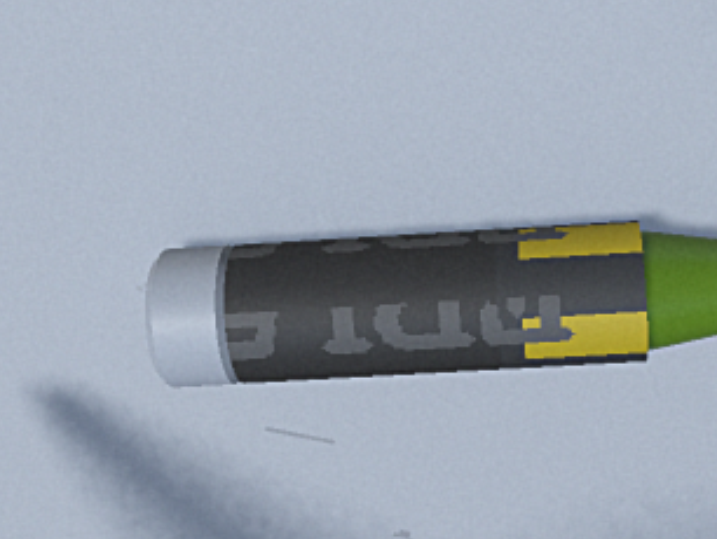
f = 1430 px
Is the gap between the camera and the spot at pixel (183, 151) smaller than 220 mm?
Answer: yes
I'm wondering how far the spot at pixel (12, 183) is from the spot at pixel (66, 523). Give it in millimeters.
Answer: 58 mm
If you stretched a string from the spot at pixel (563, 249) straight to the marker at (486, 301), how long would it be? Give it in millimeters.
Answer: 10 mm
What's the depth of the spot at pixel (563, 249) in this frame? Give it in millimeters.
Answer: 156 mm
